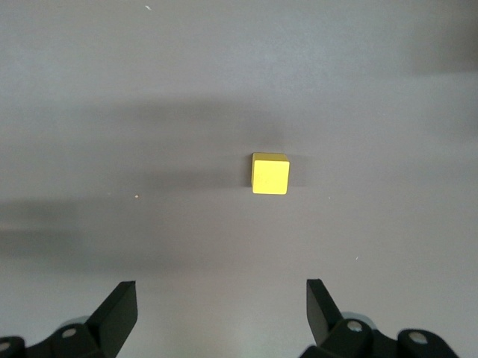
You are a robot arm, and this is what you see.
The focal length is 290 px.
Q1. If the end effector should aim straight at the block @ [270, 173], what in-plane move is needed? No need to be exact. Answer in a sentence.
A1. 56 millimetres to the right and 40 millimetres up should do it.

Q2. What distance along the pointing axis separates the jaws from the block @ [270, 173]? No need to be exact. Tell me briefly.
A2. About 258 millimetres along the axis.

